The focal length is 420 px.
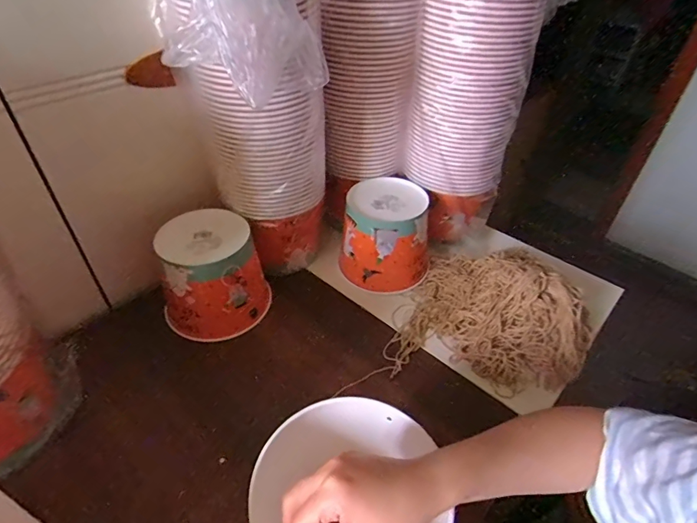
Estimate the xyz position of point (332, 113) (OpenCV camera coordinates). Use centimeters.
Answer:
(-2.5, -23.6, 67.3)

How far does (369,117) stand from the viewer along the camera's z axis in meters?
0.674

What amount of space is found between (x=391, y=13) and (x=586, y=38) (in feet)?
0.818

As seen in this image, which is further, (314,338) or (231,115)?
(314,338)

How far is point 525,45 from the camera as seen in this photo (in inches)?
23.16

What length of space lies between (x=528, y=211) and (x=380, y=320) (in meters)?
0.408

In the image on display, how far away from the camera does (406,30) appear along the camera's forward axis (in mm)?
595

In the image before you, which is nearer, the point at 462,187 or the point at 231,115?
the point at 231,115

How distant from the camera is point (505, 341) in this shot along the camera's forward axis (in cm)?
60.2

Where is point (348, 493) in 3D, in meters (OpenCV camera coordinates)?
(0.000, 0.152, 0.279)

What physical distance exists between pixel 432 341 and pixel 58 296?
57.0cm

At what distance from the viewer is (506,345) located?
23.58 inches

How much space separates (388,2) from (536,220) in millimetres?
511

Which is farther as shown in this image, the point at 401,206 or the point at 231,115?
the point at 401,206

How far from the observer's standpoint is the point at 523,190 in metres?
0.839

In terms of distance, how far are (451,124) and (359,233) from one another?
0.219 metres

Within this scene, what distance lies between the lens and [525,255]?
29.15 inches

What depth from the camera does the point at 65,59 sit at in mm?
715

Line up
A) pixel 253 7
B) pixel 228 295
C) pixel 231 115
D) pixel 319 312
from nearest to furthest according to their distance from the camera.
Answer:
1. pixel 253 7
2. pixel 231 115
3. pixel 228 295
4. pixel 319 312

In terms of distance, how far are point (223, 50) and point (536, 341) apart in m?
0.532

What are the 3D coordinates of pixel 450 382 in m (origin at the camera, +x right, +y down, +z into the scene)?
(0.142, 0.168, 0.591)

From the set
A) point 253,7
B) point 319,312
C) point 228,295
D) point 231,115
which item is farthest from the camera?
point 319,312

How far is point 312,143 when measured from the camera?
58.4 centimetres
